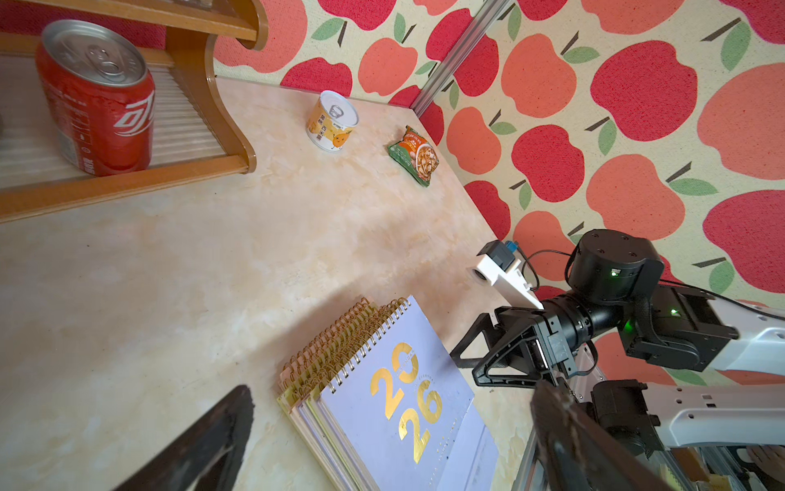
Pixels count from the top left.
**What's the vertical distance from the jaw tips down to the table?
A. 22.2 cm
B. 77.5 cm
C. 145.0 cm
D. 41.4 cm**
A

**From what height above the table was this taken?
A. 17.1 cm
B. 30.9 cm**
B

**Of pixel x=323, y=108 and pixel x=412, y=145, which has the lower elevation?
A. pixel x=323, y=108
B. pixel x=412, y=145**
B

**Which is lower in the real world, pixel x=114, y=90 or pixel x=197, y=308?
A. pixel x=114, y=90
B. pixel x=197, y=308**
B

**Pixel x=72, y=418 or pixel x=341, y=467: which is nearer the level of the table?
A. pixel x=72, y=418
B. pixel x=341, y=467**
A

